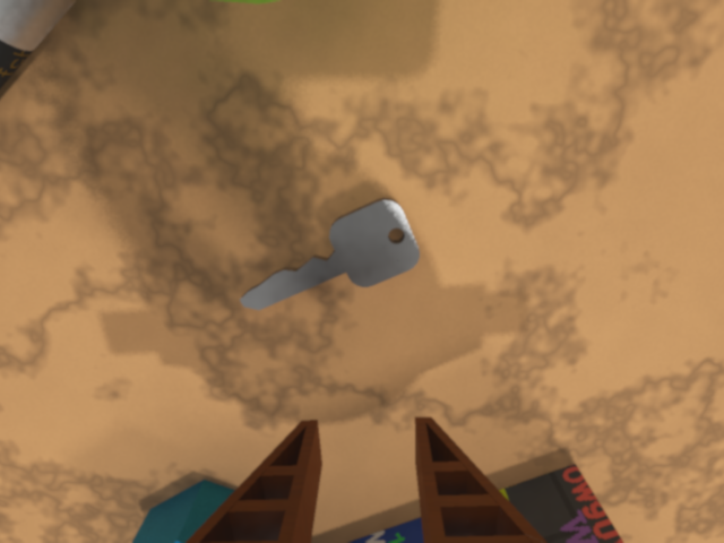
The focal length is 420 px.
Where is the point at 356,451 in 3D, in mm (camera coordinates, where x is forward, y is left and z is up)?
(127, 1, -55)

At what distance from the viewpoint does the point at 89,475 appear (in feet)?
0.43

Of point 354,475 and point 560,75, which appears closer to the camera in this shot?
point 560,75

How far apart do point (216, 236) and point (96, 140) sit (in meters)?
0.03

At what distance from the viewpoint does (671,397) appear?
0.12 m

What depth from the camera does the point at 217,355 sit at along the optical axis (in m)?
0.12

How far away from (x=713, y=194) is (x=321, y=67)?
9.9cm

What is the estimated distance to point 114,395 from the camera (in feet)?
0.39

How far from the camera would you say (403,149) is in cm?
9.6

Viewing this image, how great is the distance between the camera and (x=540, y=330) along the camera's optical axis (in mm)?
113

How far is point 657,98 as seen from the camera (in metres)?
0.09

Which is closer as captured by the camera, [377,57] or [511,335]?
[377,57]

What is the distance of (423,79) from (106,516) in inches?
6.32

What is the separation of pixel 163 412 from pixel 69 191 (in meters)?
0.07

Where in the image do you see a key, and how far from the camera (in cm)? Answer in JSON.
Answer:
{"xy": [350, 255], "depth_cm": 10.1}

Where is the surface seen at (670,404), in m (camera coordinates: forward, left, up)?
(0.121, -0.092, -0.040)

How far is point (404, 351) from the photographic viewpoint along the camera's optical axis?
11.5cm
